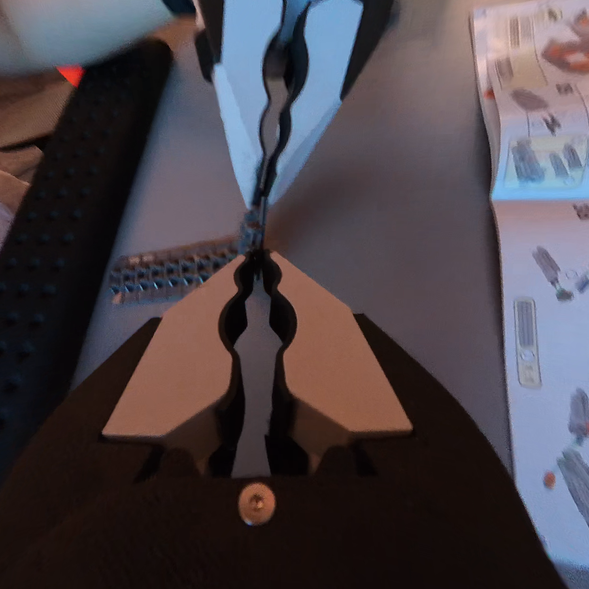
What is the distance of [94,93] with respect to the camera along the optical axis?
283 mm

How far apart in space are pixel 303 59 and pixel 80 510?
7.06 inches

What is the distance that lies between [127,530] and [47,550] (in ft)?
0.035

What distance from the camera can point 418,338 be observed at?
0.193 m

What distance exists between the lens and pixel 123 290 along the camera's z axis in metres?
0.227

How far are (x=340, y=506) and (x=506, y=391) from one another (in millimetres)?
162

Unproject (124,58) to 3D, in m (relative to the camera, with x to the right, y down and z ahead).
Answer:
(-0.168, -0.233, 0.288)

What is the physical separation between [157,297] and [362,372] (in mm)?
183

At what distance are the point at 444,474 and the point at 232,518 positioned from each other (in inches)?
1.52

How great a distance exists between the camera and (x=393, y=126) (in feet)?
0.801

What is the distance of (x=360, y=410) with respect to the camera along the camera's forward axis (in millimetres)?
72

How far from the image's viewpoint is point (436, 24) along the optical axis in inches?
10.73

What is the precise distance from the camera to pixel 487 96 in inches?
9.22

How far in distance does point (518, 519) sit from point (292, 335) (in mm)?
56

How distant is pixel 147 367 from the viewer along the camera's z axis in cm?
7.6

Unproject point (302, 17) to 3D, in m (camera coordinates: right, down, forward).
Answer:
(0.003, -0.124, 0.138)

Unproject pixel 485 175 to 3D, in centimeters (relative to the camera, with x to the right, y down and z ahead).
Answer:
(12.3, -7.8, 22.0)

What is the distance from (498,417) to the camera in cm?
17.5
